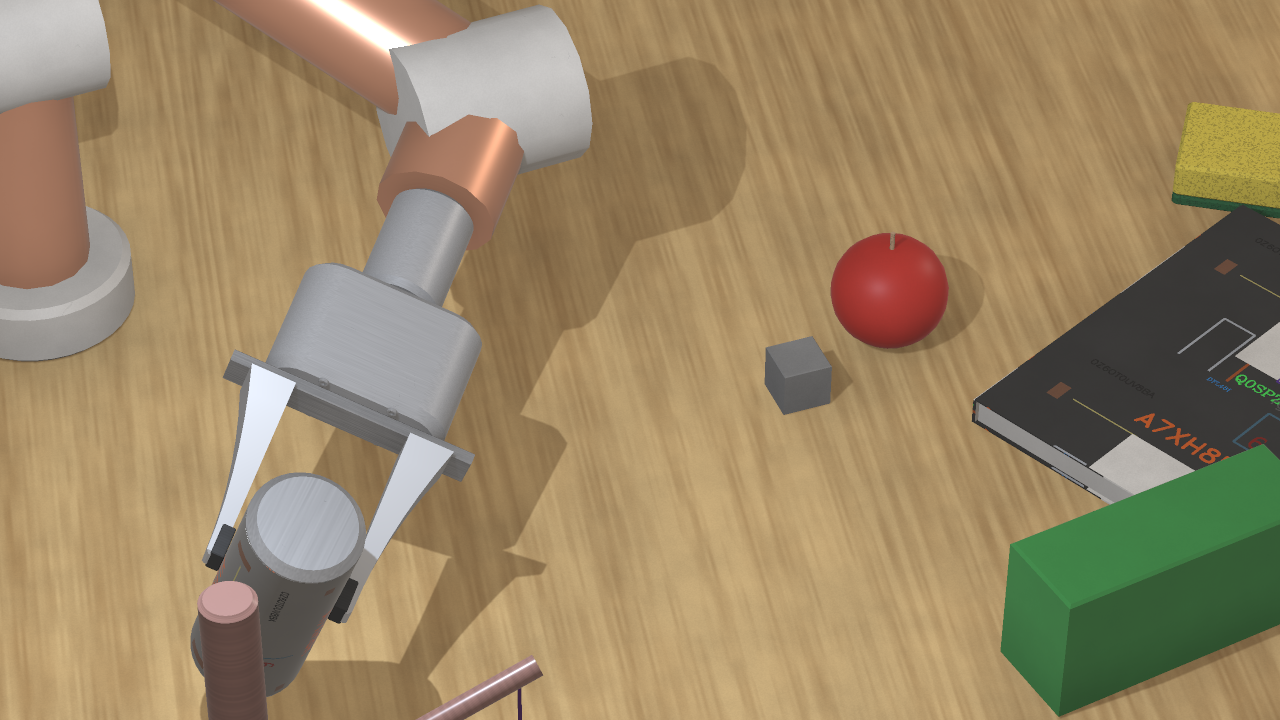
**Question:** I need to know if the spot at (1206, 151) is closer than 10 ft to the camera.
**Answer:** yep

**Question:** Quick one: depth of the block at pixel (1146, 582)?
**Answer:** 5.9 ft

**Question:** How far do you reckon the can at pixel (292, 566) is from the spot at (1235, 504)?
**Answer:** 1.5 ft

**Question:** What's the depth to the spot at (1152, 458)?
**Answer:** 6.4 ft

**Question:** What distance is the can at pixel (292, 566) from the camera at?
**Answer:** 5.4 ft

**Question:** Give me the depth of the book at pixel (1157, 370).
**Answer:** 6.5 ft

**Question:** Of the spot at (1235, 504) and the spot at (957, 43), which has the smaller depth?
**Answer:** the spot at (1235, 504)

